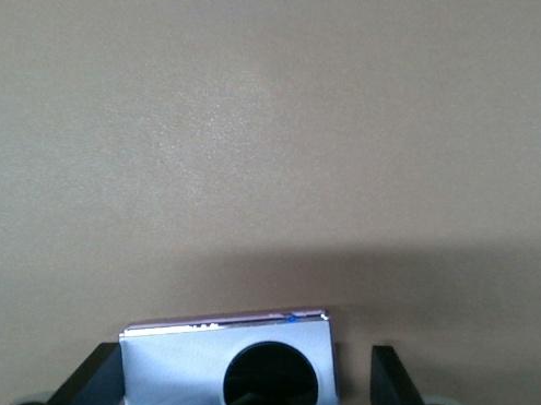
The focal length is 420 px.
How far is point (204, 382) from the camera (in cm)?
14.5
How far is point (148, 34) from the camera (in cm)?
16.8
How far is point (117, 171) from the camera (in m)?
0.167
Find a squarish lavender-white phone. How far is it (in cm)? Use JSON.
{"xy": [234, 386], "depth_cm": 14.5}
